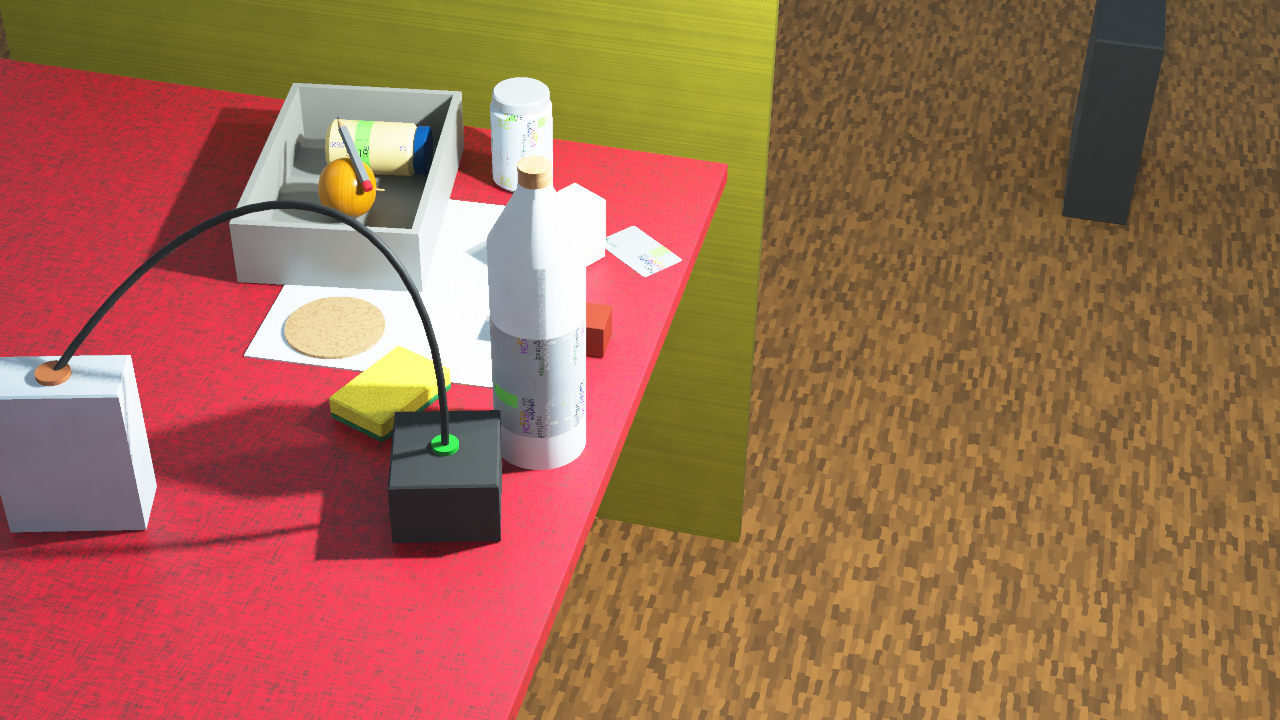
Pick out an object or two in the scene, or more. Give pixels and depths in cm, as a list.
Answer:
- sponge (387, 392): 174.4 cm
- bottle (538, 323): 159.4 cm

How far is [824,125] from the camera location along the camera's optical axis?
3.843 meters

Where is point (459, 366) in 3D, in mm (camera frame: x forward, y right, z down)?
(1819, -183, 7)

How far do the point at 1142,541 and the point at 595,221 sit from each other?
1315 mm

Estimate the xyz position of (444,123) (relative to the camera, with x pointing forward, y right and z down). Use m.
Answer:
(2.050, -0.223, -0.270)

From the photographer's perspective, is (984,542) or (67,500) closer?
(67,500)

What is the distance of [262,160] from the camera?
1.980m

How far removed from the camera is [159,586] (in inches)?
61.86

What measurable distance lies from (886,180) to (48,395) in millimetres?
2404

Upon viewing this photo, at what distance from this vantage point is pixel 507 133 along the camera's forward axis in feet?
6.649

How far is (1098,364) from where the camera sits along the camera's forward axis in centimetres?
320.3

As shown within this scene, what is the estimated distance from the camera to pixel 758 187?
242.2cm

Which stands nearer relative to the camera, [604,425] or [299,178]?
[604,425]

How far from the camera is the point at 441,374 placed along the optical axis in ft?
5.115

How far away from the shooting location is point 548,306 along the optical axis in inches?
62.38

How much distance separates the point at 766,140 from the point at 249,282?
76.6 centimetres

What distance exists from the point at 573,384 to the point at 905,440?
146.9 centimetres
